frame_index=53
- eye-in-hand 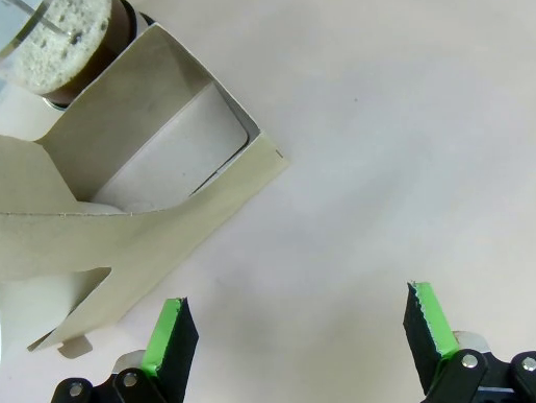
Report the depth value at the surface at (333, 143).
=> 0.243m
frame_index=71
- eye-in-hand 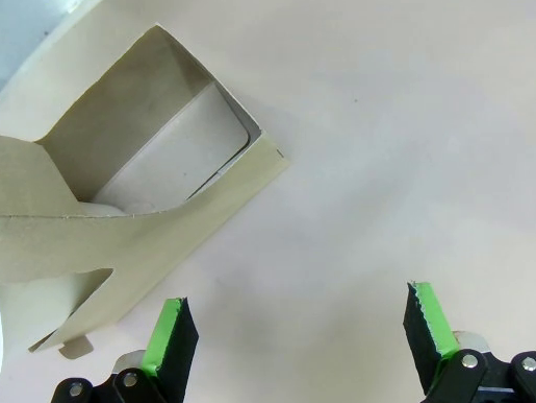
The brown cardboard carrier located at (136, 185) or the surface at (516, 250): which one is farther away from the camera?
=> The brown cardboard carrier located at (136, 185)
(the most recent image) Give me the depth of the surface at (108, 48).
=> 0.286m
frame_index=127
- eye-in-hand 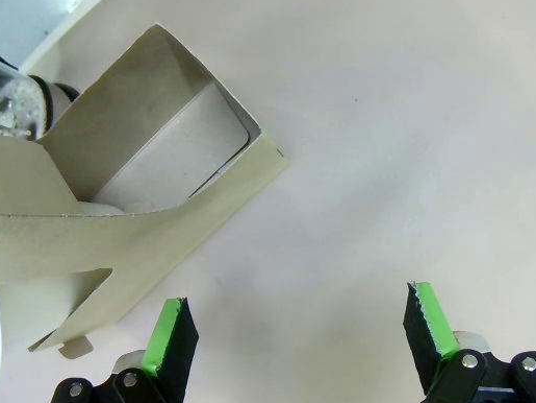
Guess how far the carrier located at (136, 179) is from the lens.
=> 0.270m
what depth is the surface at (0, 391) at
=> 0.293m
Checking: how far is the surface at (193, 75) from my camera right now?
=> 0.239m
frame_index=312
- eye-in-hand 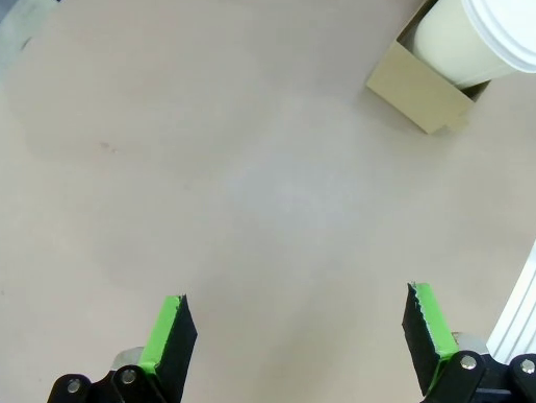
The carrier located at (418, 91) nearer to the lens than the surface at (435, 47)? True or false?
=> False
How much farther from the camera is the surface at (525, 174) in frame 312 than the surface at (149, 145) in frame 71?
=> 0.086m
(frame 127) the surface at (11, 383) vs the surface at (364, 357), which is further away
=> The surface at (11, 383)
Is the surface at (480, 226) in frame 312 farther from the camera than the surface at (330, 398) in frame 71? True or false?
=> True
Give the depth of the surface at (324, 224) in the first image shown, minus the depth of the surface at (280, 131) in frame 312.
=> -0.110m
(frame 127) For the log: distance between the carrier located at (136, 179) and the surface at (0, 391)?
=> 0.289m
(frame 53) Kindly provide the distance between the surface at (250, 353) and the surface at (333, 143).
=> 0.152m
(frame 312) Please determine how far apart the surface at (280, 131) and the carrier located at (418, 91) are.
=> 0.132m
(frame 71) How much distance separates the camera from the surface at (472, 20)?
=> 0.228m
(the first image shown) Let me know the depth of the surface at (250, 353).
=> 0.245m
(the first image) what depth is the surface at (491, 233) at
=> 0.218m
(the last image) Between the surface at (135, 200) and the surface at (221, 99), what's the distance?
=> 0.126m
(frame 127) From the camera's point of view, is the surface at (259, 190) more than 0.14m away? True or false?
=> True
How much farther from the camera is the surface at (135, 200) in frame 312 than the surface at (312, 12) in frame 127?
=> 0.088m
